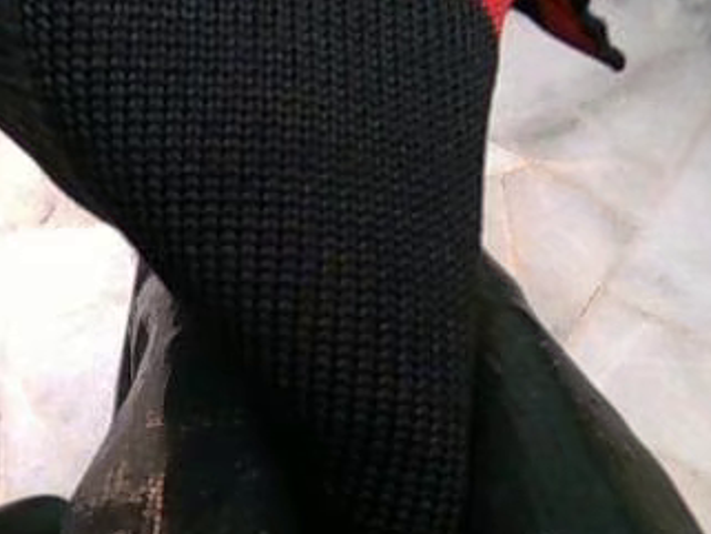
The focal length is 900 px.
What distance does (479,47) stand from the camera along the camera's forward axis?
0.069 m

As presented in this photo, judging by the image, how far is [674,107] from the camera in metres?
1.010

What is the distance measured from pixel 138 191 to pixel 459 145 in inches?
0.90

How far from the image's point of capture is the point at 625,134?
0.988 m

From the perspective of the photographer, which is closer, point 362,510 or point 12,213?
point 362,510

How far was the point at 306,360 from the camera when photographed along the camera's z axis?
0.059 metres

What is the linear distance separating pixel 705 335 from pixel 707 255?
86 millimetres

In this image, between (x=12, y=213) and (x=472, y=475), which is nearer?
(x=472, y=475)

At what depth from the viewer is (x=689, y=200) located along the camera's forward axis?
0.948 metres

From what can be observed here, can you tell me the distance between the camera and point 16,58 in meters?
0.061

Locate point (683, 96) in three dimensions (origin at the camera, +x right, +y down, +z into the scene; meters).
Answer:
(0.341, -0.177, 1.021)

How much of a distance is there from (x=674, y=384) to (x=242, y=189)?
33.45 inches

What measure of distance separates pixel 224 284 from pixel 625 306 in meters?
0.863

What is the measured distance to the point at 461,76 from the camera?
67 millimetres

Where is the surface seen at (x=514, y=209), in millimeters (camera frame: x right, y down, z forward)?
(155, -55, 927)

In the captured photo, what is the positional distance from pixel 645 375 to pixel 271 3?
2.752 feet

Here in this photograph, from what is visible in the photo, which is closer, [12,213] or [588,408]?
[588,408]

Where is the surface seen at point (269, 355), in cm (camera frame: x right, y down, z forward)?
(-0.6, 0.6, 5.9)

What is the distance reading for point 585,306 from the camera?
878 millimetres

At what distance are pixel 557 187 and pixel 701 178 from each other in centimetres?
14.4

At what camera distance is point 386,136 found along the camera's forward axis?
0.063 meters
